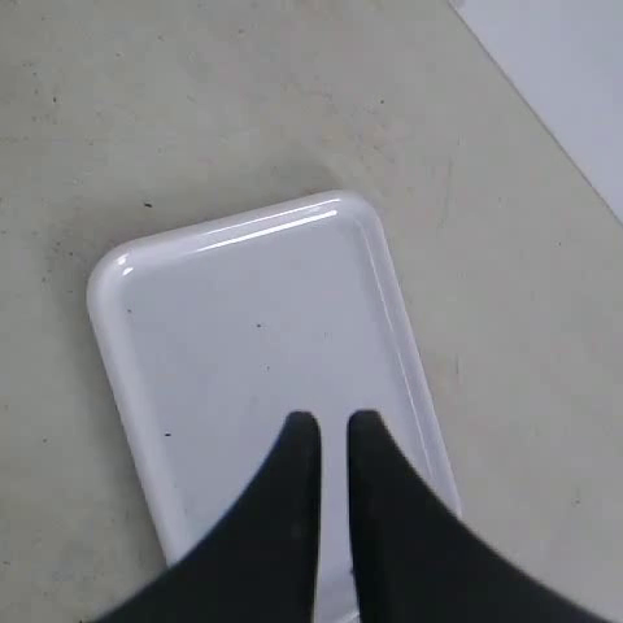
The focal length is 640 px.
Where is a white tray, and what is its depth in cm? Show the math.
Pixel: (240, 321)
Endpoints: (135, 461), (424, 377)
Size in pixels = √((424 − 135)² + (461 − 377)²) = 301 px
True size ≈ 19.6 cm
Distance from the camera = focal length × true size / size in pixels = 640 × 19.6 / 301 = 41.7 cm
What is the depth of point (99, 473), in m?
0.345
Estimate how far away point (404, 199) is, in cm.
46.1
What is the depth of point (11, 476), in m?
0.324
